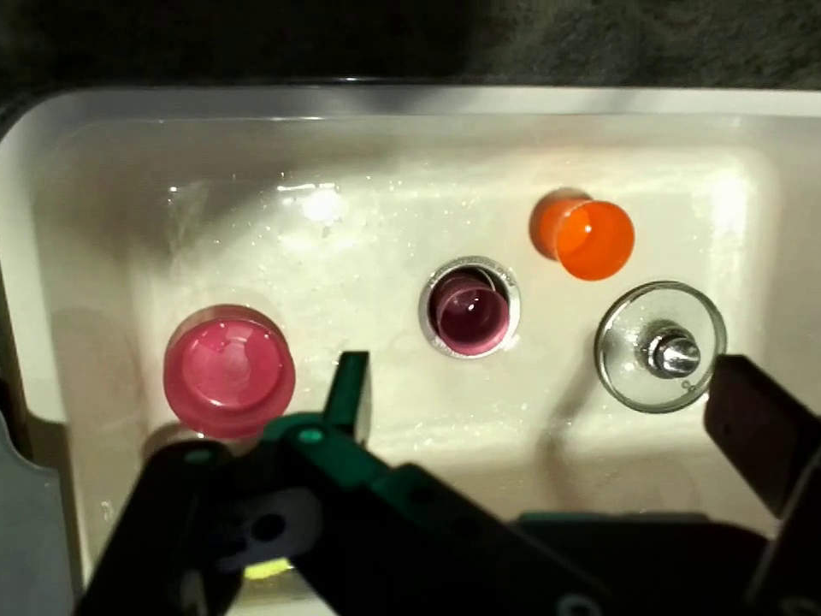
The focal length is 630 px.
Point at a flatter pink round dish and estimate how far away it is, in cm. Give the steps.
Pixel: (229, 372)
Opposite edges: (163, 372), (294, 372)
Size in pixels = 294 - 163 = 131 px
True size ≈ 12.4 cm
Depth = focal length × true size / size in pixels = 630 × 12.4 / 131 = 59.6 cm
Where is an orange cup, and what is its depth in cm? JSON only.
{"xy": [593, 240], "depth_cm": 62.6}
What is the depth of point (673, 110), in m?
0.50
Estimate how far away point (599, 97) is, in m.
0.49
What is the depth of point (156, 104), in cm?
42.1
